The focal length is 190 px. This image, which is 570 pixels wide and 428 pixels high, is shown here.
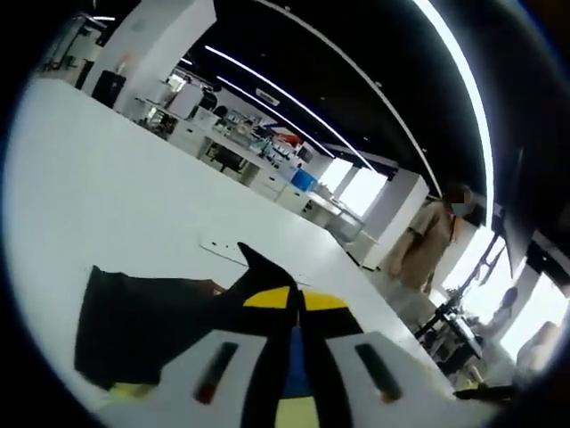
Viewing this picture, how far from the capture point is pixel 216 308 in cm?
22.9

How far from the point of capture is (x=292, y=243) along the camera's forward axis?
0.66 m

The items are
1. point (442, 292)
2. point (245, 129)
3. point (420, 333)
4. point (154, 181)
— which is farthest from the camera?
point (245, 129)

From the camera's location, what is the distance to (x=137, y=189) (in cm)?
32.0

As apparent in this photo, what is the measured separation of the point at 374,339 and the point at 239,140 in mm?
3621

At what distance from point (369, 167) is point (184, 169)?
5.83m

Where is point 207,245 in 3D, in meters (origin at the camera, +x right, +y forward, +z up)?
(-0.176, 0.351, -0.070)

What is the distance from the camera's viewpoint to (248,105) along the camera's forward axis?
549.0 cm

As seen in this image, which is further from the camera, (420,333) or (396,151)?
(396,151)

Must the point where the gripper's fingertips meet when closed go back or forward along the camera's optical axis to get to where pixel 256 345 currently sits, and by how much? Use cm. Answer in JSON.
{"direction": "back", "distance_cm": 6.5}

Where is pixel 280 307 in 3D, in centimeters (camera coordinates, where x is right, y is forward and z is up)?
(-0.7, 9.2, -5.2)

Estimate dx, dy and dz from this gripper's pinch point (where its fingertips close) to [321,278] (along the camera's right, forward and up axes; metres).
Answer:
(0.089, 0.424, -0.155)

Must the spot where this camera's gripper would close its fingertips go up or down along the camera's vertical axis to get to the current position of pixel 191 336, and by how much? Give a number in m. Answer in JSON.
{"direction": "down", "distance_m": 0.098}

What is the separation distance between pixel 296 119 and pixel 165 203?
6.23 meters

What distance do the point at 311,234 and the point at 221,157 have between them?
2578 mm

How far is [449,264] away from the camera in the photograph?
10.975 feet

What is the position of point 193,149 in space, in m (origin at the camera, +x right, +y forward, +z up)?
(-1.149, 1.866, 0.712)

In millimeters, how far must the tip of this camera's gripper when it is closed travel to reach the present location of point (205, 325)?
161

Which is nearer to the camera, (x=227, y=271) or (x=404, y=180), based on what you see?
(x=227, y=271)

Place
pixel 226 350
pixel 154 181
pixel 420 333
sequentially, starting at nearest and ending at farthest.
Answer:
pixel 226 350 → pixel 154 181 → pixel 420 333

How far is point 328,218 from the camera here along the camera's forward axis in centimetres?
319.6

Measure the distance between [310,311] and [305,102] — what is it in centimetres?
528.8

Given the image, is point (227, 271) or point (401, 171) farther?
point (401, 171)

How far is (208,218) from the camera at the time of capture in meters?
0.45

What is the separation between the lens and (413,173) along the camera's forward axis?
4.03 m

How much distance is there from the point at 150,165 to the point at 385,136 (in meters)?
4.43

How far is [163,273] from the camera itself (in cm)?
21.8
